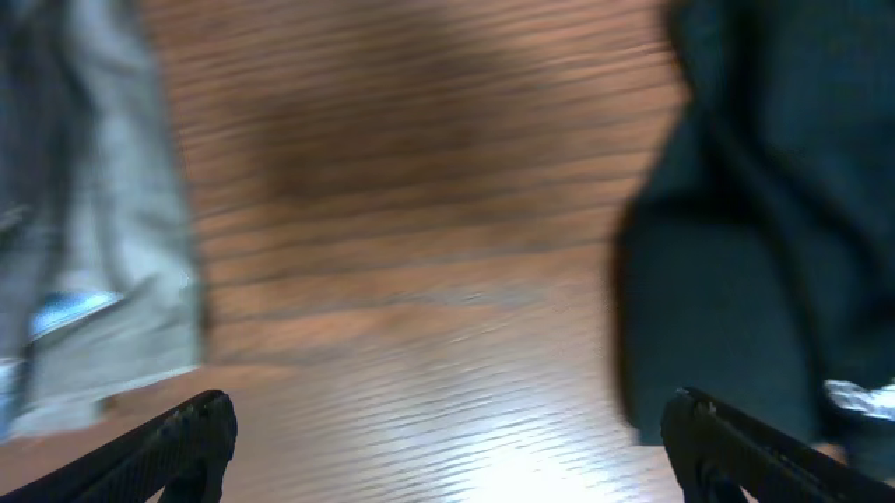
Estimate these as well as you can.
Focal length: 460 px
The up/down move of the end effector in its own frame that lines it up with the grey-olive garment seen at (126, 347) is 3.3 cm down.
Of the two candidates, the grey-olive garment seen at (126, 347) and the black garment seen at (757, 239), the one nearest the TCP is the grey-olive garment.
